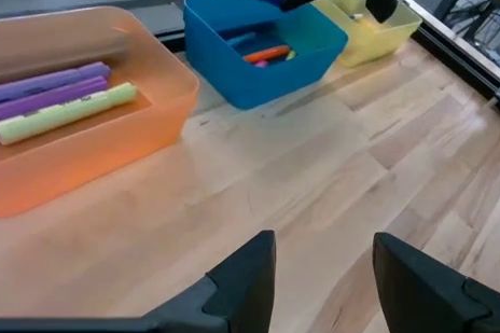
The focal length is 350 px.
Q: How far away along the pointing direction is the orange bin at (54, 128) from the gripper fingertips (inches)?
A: 7.9in.
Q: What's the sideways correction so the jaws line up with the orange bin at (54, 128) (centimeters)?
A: Left: 22.2cm.
